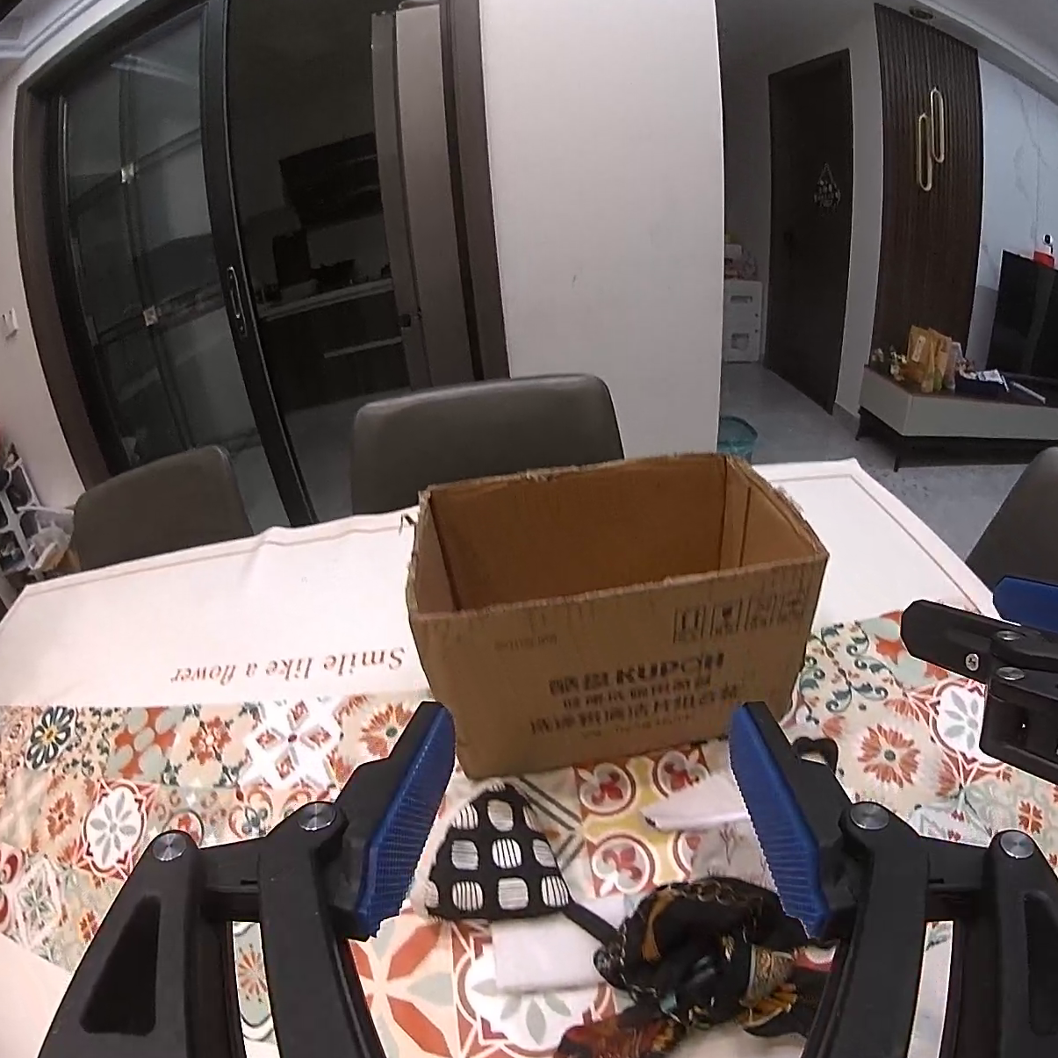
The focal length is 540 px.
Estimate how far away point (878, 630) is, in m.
0.441
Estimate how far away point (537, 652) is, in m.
0.279
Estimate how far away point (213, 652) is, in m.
0.456
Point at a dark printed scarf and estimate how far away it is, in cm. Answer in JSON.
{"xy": [704, 952], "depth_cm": 20.6}
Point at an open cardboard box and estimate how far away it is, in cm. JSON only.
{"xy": [616, 609], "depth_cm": 27.0}
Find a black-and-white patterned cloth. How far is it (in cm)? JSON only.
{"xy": [498, 860], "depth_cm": 26.7}
